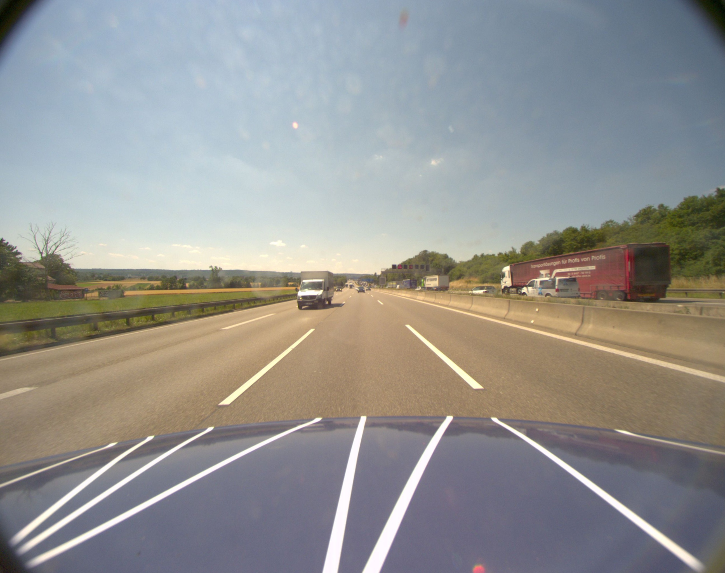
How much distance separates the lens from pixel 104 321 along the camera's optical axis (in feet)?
32.3

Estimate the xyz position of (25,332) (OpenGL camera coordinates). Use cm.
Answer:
(-1006, -127, -757)

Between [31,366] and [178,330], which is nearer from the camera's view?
[31,366]

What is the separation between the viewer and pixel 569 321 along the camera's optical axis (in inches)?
290

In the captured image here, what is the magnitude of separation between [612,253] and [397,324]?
62.5ft

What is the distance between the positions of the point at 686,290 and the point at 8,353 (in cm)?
3878

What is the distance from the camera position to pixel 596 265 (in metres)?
20.1

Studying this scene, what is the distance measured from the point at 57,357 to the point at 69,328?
218cm

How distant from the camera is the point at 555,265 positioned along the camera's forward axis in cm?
2447

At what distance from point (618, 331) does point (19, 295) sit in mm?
78704

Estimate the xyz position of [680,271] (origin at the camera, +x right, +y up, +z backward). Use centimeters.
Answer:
(2069, 119, -1662)

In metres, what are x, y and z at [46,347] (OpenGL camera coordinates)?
(-9.84, -1.81, -7.89)

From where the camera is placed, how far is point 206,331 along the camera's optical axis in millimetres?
10609

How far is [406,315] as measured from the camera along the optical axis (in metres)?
13.9

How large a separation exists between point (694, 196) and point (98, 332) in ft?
192

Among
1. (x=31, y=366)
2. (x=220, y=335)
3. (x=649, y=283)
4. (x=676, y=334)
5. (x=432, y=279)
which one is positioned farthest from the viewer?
(x=432, y=279)

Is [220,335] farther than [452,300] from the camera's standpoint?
No

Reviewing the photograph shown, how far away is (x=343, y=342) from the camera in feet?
25.3

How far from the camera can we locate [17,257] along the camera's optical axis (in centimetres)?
4562

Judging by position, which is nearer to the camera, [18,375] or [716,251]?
[18,375]

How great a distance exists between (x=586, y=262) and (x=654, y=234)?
96.4ft

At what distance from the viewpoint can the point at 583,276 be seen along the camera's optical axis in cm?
2121

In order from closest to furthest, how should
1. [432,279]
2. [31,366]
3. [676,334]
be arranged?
[676,334] < [31,366] < [432,279]
